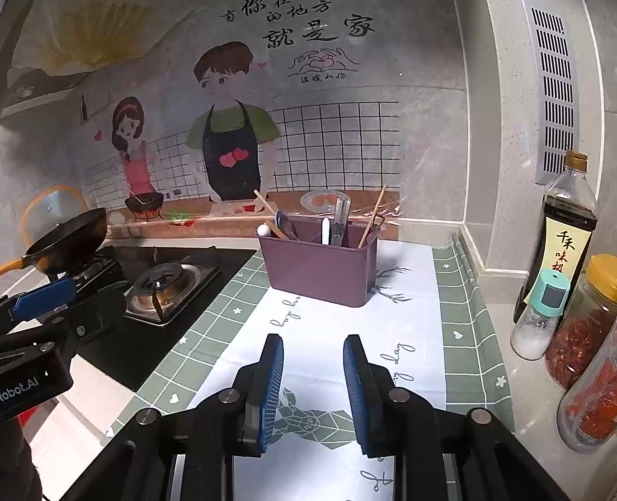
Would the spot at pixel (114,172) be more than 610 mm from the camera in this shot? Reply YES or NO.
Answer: YES
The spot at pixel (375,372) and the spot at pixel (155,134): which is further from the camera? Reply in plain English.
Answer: It's the spot at pixel (155,134).
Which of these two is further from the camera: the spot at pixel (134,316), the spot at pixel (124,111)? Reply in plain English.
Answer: Looks like the spot at pixel (124,111).
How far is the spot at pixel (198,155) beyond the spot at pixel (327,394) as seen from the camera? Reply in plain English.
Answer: Estimated 380 mm.
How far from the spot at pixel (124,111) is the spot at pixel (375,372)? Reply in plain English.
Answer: Best guess: 973 mm.
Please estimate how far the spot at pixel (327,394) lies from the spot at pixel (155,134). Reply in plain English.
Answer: Estimated: 791 mm.
